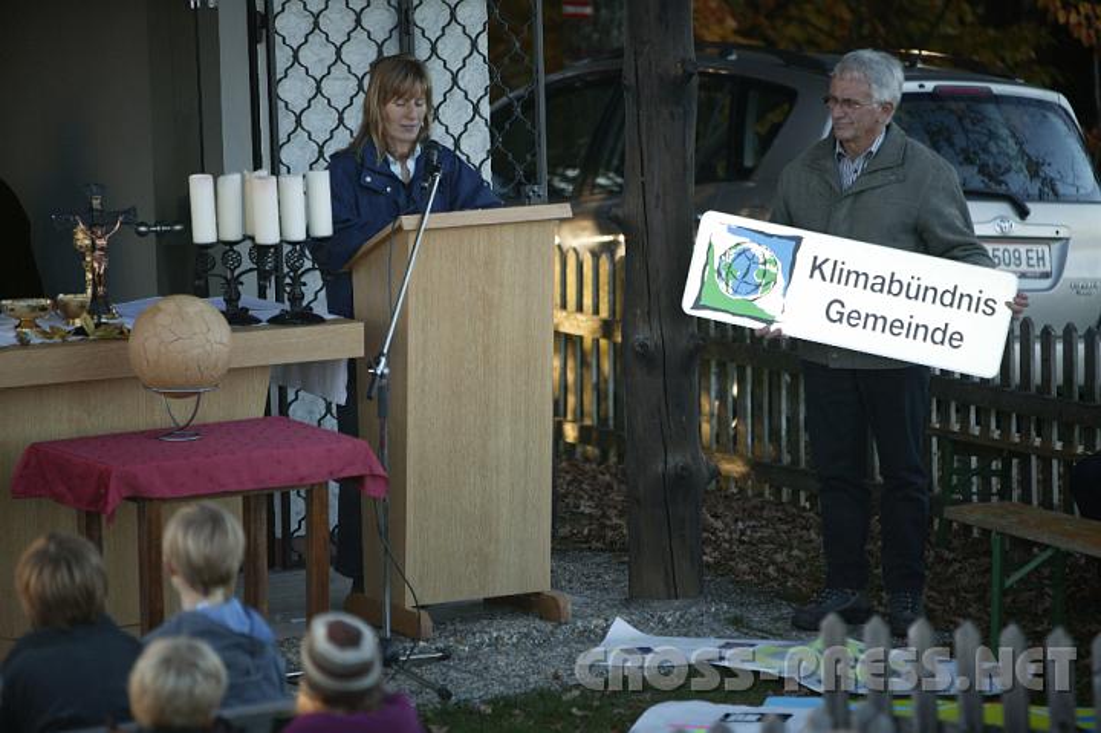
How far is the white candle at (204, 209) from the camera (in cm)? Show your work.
Opposite edges: (200, 173), (205, 245)
True size ~ 22.0 cm
Size in the image = sqrt((205 - 200)**2 + (245 - 173)**2) = 72 px
Focal length ~ 3950 px
Distance = focal length * true size / size in the image = 3950 * 22.0 / 72 = 1206.9 cm
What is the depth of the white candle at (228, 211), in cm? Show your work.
Opposite edges: (229, 173), (231, 242)
True size ~ 21.4 cm
Size in the image = sqrt((231 - 229)**2 + (242 - 173)**2) = 69 px
Distance = focal length * true size / size in the image = 3950 * 21.4 / 69 = 1225.1 cm
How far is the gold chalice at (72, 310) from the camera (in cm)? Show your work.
Opposite edges: (54, 303), (89, 303)
True size ~ 10.8 cm
Size in the image = 89 - 54 = 35 px
Distance = focal length * true size / size in the image = 3950 * 10.8 / 35 = 1218.9 cm
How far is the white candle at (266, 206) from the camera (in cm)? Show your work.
Opposite edges: (266, 175), (267, 246)
True size ~ 21.9 cm
Size in the image = sqrt((267 - 266)**2 + (246 - 175)**2) = 71 px
Distance = focal length * true size / size in the image = 3950 * 21.9 / 71 = 1218.4 cm
